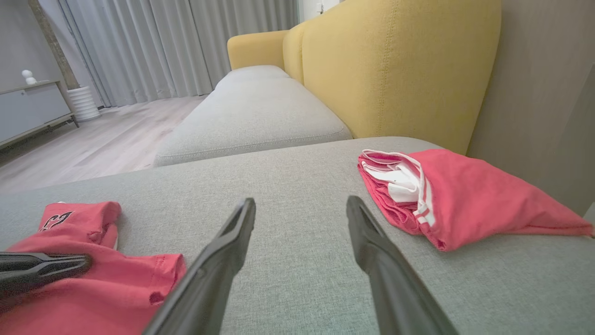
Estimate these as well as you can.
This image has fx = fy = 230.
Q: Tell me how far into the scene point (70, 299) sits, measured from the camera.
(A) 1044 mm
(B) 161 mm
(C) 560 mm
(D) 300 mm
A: (B)
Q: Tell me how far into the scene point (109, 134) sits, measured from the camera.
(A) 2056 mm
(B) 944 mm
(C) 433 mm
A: (A)
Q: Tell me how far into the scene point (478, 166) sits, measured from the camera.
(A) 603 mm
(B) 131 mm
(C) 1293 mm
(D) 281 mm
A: (D)
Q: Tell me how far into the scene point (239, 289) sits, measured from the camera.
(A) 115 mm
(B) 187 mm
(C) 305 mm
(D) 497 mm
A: (B)
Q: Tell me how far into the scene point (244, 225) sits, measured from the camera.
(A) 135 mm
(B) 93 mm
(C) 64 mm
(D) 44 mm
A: (B)
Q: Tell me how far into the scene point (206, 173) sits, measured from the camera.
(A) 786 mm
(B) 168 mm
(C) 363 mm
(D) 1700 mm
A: (C)
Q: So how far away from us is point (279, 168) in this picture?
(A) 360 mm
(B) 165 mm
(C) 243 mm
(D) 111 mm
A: (A)
